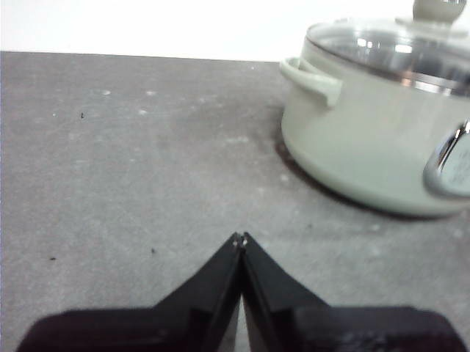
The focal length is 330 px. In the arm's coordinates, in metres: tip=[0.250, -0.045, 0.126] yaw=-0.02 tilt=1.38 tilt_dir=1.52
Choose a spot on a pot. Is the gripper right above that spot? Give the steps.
Pot: at (376, 119)
Where the gripper would land: below the image
Error right in the image ≈ 0.118 m
Error up in the image ≈ 0.171 m
Image right, in the arm's axes = (cos(yaw), sin(yaw)) = (cos(-0.02), sin(-0.02)) = (1.000, -0.020)
Image up, in the arm's axes = (-sin(yaw), cos(yaw)) = (0.020, 1.000)
Move = error right * image right + error up * image up = 0.118 * (1.000, -0.020) + 0.171 * (0.020, 1.000) = (0.121, 0.169) m
Target = tip + move = (0.250, -0.045) + (0.121, 0.169) = (0.371, 0.124) m
Distance to move = sqrt(0.121^2 + 0.169^2) = 0.208 m
Lined up (within 0.02 m)? 0.208 >= 0.02, so no
